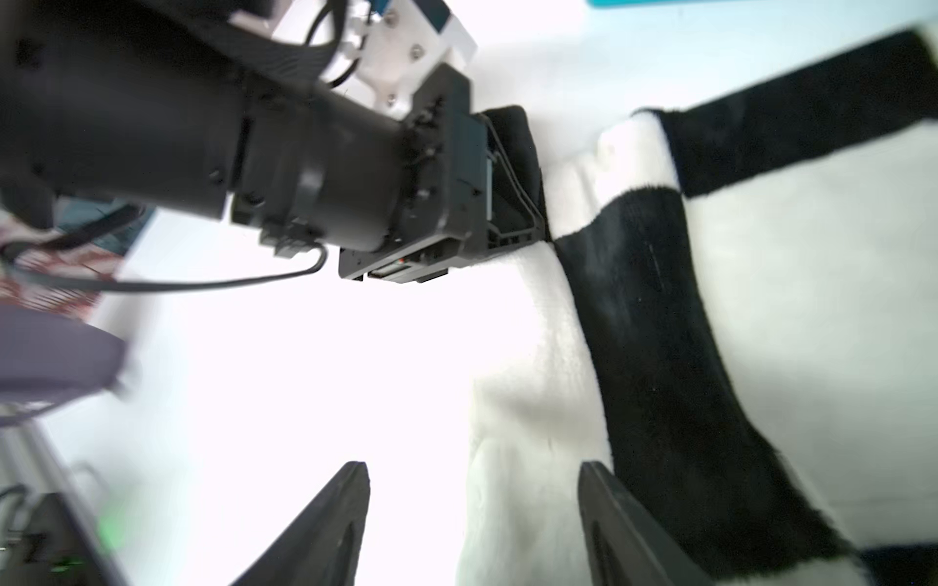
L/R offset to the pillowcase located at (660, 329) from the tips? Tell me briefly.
About 0.090 metres right.
